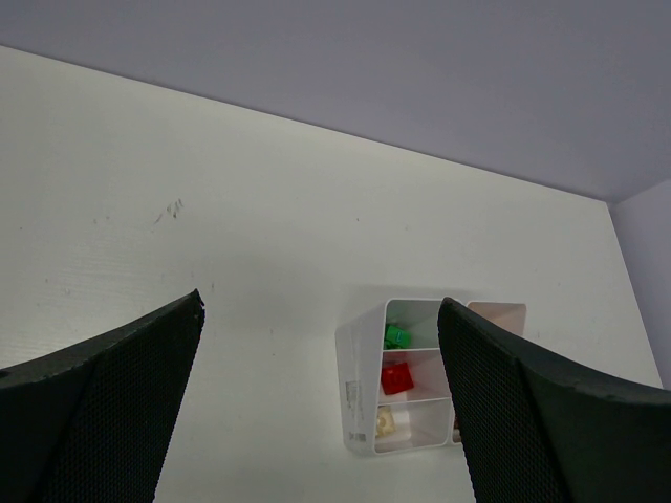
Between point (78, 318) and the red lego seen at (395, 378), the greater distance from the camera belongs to the red lego seen at (395, 378).
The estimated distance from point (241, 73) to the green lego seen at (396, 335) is 38.1 cm.
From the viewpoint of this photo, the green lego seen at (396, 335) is 50.3 cm away.
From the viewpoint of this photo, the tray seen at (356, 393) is 44.5 cm away.
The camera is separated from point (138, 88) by 51.9 cm.
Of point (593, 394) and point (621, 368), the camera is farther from point (621, 368).
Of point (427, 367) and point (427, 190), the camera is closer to point (427, 367).
